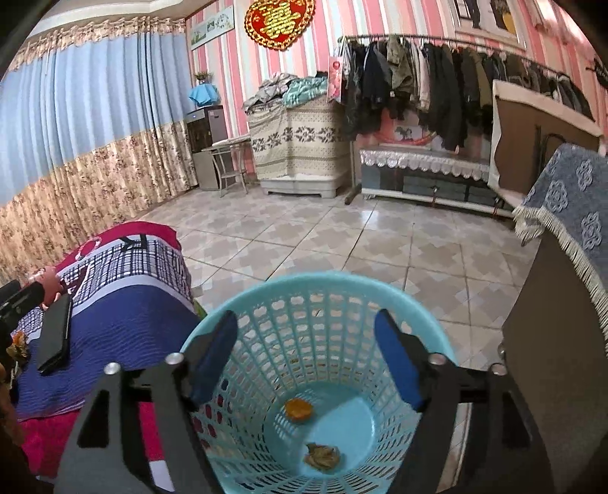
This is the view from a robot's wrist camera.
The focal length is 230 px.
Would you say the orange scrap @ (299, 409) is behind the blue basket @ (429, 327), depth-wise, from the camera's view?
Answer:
Yes.
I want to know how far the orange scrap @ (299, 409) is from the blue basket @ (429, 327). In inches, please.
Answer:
10.3 inches.
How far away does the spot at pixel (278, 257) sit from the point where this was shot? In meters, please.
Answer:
1.214 meters.
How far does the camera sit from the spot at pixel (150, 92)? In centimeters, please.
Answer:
177.7 centimeters.
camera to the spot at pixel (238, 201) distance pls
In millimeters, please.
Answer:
2086 millimeters.
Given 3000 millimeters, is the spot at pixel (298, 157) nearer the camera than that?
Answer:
Yes.
